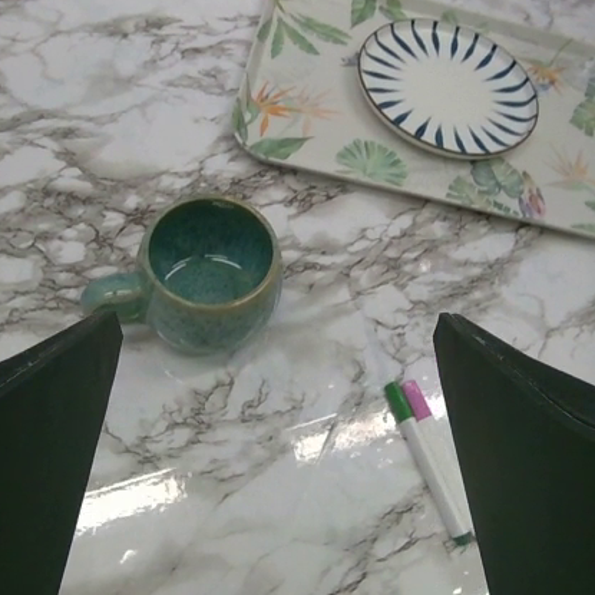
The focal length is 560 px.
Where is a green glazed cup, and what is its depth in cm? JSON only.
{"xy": [202, 286], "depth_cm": 44.7}
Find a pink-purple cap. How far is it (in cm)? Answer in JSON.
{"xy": [413, 393], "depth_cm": 43.5}
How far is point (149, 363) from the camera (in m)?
0.419
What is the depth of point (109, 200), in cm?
48.4
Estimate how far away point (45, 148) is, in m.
0.498
